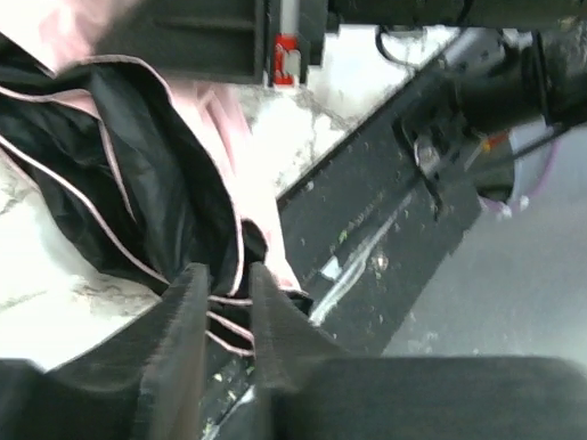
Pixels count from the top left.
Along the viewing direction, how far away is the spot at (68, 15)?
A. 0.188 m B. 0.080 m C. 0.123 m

A

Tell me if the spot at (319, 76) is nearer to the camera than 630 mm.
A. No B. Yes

B

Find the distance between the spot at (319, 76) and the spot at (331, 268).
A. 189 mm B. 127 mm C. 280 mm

B

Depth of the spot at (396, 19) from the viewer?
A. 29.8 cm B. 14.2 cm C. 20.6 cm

C

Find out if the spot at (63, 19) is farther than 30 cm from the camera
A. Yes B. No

B

